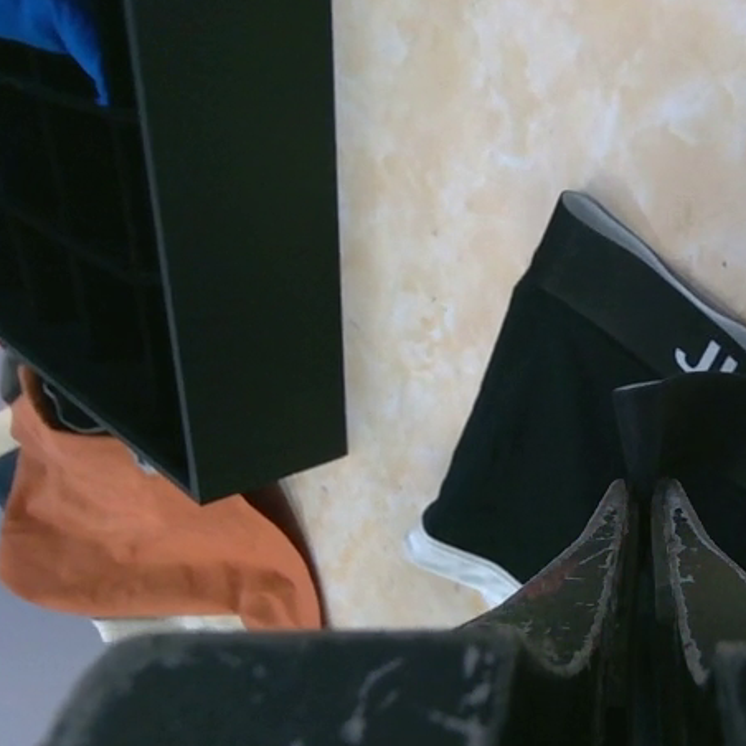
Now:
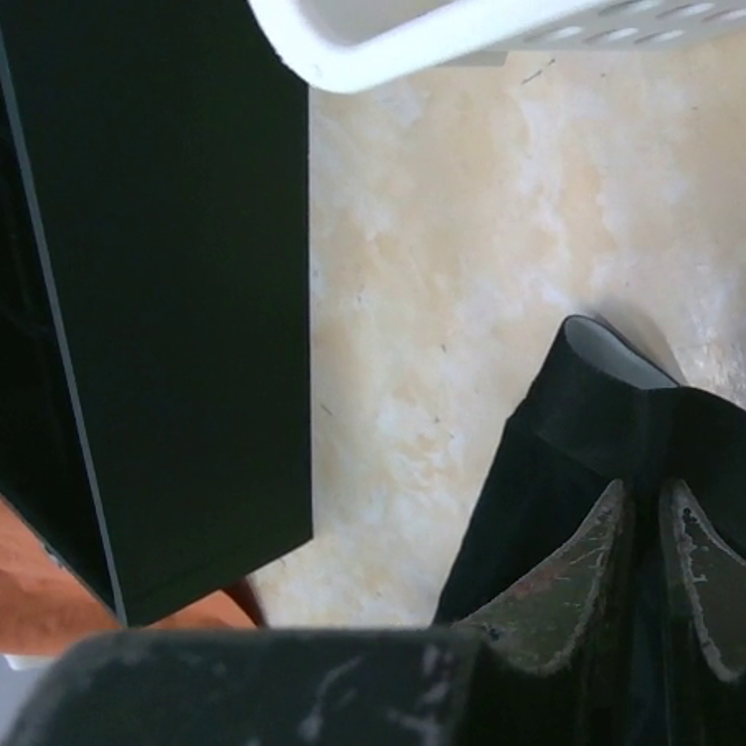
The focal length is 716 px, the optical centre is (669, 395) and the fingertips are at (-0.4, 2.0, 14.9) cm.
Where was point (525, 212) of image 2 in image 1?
[482, 100]
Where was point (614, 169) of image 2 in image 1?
[534, 46]
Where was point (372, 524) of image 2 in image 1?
[392, 418]
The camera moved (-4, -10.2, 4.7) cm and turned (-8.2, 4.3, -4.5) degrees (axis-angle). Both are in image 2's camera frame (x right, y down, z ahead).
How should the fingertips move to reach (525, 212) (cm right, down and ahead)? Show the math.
Same point in image 1: (482, 100)
Lens distortion: small
Without the rotation = (482, 100) rotated by (8.2, -4.3, 4.5) degrees = (437, -55)
Disparity in y = -55 - 212 = -267 px
Pixels from centre = -55 - 395 = -450 px
Depth = (focal length * move down - pixels from centre * move ahead) / disparity = (716 * (-10.2) - (-450) * 4.7) / (-267) = (-7303.2 - (-2115)) / (-267) = -5188.2 / (-267) = 19.4 cm
Right of the camera = (x - centre x) * depth / focal length = (525 - 669) * 19.4 / 716 = -3.9 cm
Down from the camera = (y - centre y) * depth / focal length = (212 - 395) * 19.4 / 716 = -5.0 cm
Offset = (right, down, depth) - fingertips = (-3.9, -5.0, 19.4) - (-0.4, 2.0, 14.9) = (-3.5, -7.0, 4.5) cm
Would the fingertips close on that exact spot? no
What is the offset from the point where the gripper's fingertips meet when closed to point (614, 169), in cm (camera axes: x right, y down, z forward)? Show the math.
Same point in image 1: (534, 46)
Lens distortion: small
Without the rotation = (534, 46) rotated by (8.2, -4.3, 4.5) degrees = (498, -112)
Disparity in y = -112 - 169 = -281 px
Pixels from centre = -112 - 395 = -507 px
Depth = (focal length * move down - pixels from centre * move ahead) / disparity = (716 * (-10.2) - (-507) * 4.7) / (-281) = (-7303.2 - (-2382.9)) / (-281) = -4920.3 / (-281) = 17.5 cm
Right of the camera = (x - centre x) * depth / focal length = (614 - 669) * 17.5 / 716 = -1.3 cm
Down from the camera = (y - centre y) * depth / focal length = (169 - 395) * 17.5 / 716 = -5.5 cm
Offset = (right, down, depth) - fingertips = (-1.3, -5.5, 17.5) - (-0.4, 2.0, 14.9) = (-0.9, -7.5, 2.6) cm
Would the fingertips close on that exact spot? no
